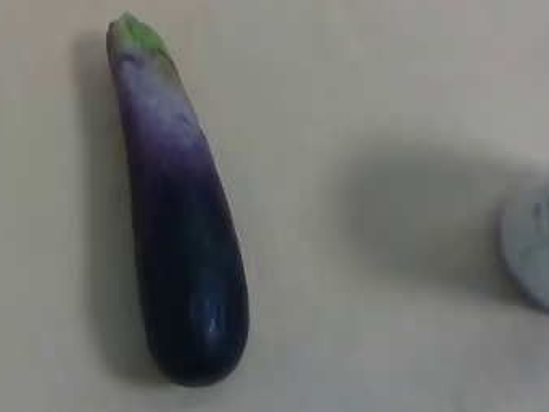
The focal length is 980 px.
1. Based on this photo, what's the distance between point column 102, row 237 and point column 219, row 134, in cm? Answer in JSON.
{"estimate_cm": 6.9}
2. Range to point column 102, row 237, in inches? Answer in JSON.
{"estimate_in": 16.3}
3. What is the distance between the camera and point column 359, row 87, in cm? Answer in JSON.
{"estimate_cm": 44.3}
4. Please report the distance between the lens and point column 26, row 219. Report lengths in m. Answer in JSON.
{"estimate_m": 0.411}
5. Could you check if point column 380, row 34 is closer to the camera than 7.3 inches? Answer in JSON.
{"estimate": false}
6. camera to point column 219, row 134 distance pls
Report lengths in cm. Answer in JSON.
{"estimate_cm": 43.0}
